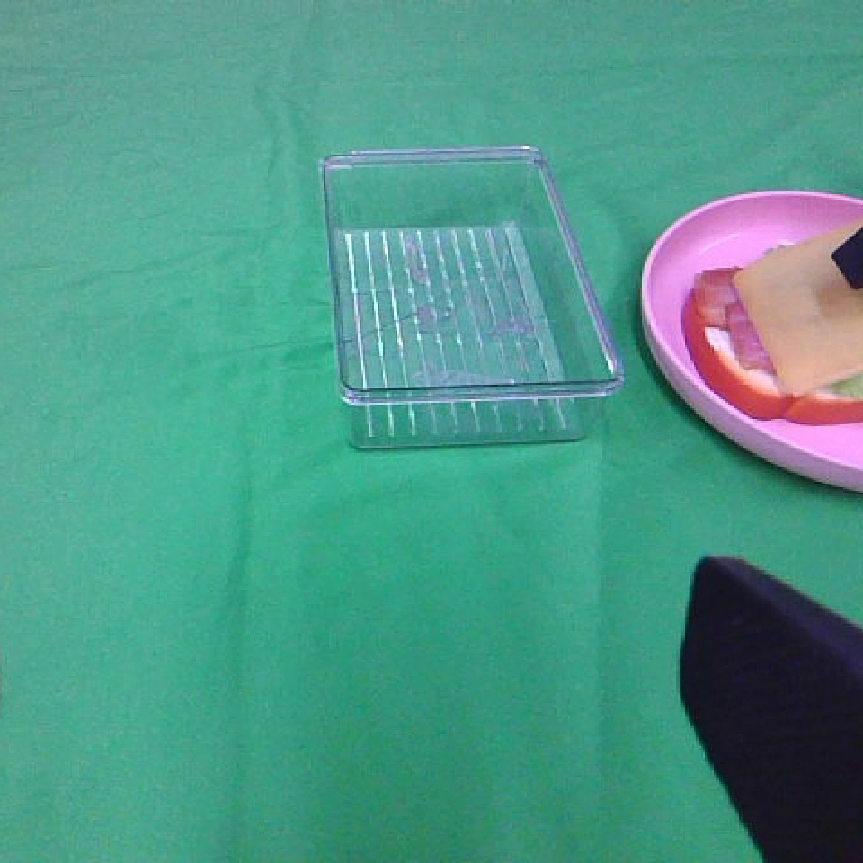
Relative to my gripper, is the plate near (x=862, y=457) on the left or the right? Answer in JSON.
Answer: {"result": "right"}
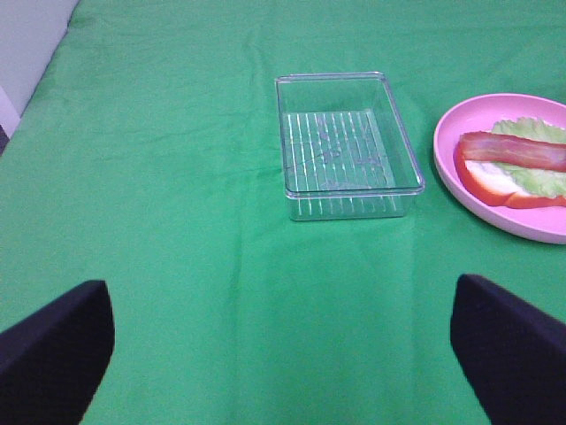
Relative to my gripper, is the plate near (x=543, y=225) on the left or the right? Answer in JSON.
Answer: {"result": "right"}
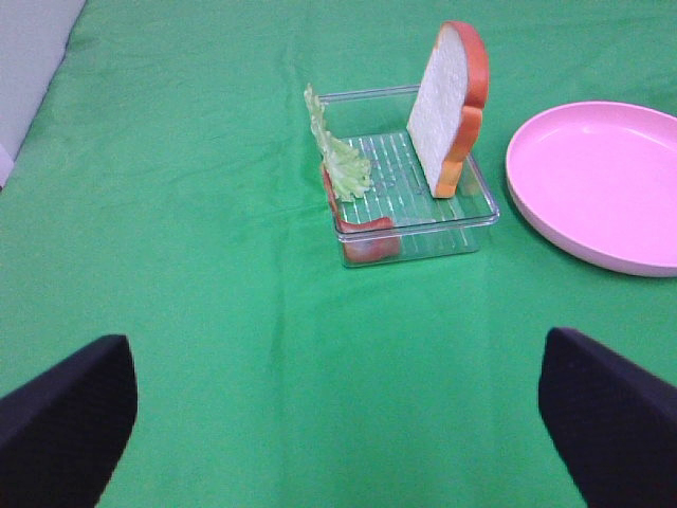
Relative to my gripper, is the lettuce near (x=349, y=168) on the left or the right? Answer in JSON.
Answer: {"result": "right"}
